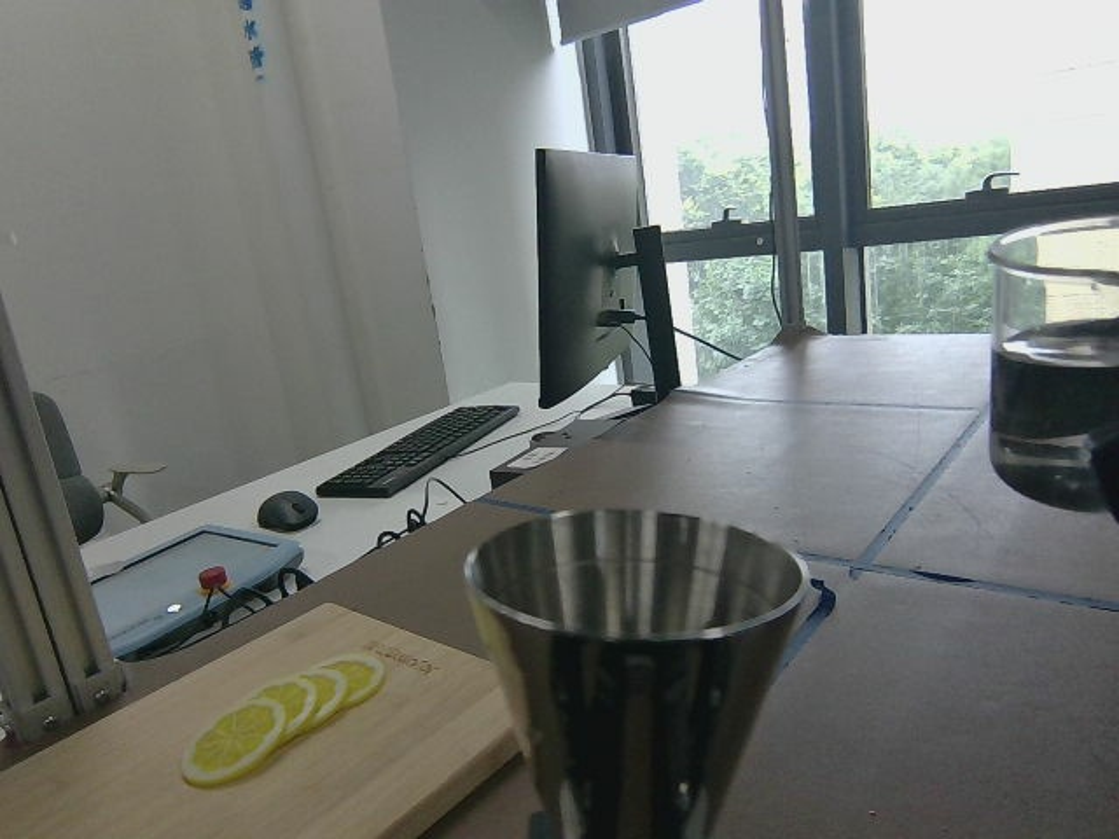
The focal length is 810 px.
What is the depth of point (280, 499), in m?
1.164
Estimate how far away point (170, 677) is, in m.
0.559
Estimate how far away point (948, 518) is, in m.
0.649
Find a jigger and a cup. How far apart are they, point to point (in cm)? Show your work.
Jigger: pixel (639, 656), depth ~ 9.8 cm
Cup: pixel (1056, 376), depth ~ 16.6 cm
Gap in the image plane ~ 10.0 cm
Depth gap = 16.6 - 9.8 = 6.8 cm
Straight-line distance = sqrt(gap in the image plane**2 + depth gap**2) = sqrt(10.0**2 + 6.8**2) = 12.1 cm
